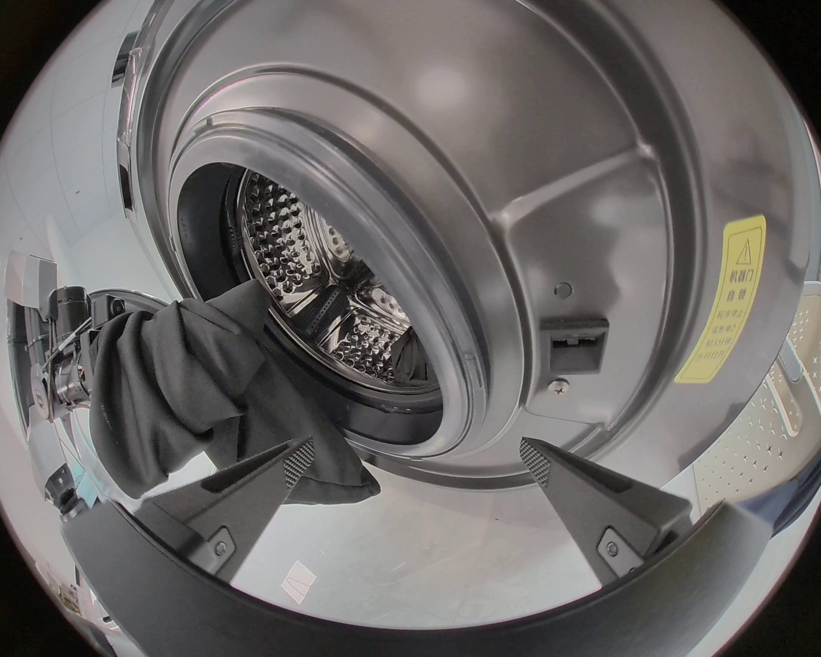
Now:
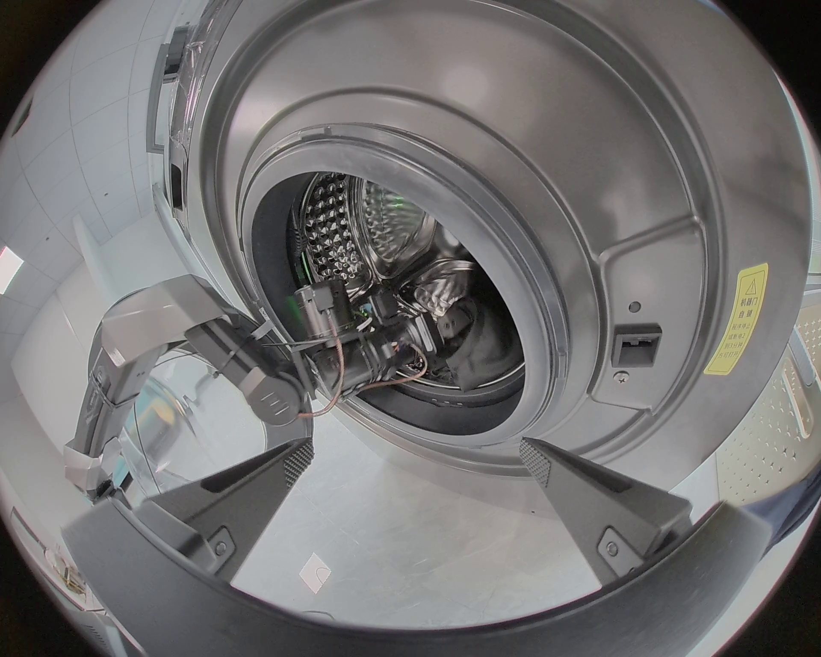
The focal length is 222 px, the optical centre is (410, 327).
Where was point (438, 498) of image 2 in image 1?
[402, 506]
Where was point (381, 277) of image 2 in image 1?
[338, 278]
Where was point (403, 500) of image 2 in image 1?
[367, 508]
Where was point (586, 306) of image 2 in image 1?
[495, 290]
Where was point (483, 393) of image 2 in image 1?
[429, 398]
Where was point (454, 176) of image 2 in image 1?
[309, 141]
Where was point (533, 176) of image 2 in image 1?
[393, 122]
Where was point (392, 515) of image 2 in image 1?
[356, 524]
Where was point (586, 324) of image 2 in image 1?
[499, 316]
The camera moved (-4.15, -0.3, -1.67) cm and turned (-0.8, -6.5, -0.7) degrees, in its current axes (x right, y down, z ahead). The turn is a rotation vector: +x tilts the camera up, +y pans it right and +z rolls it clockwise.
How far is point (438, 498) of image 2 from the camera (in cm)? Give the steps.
Match in image 1: (402, 506)
Lens distortion: too large to triangulate
Depth ~ 45.0 cm
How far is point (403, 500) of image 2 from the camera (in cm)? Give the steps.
Match in image 1: (367, 508)
Lens distortion: too large to triangulate
Depth ~ 47.9 cm
